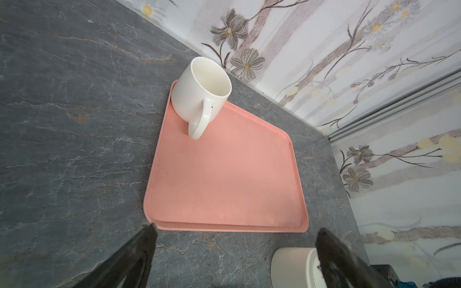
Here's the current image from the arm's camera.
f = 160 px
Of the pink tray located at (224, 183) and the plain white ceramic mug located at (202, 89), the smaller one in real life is the plain white ceramic mug.
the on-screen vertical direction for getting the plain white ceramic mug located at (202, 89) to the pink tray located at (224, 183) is down
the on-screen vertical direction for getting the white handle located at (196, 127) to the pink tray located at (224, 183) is down
